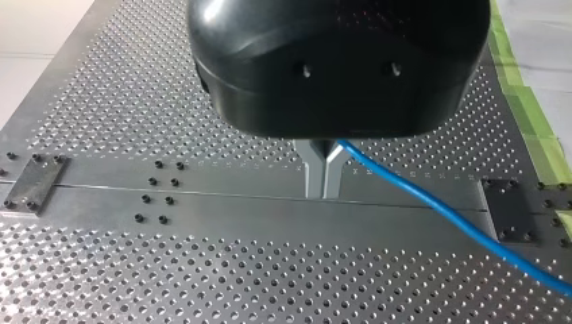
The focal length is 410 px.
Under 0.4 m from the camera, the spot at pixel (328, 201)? No.
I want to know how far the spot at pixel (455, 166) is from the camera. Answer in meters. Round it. 0.58 m.
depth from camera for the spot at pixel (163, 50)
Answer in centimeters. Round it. 75 cm.
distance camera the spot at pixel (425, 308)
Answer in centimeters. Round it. 45 cm.
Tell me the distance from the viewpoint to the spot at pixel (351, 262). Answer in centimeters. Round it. 49 cm.
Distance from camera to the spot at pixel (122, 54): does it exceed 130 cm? No.
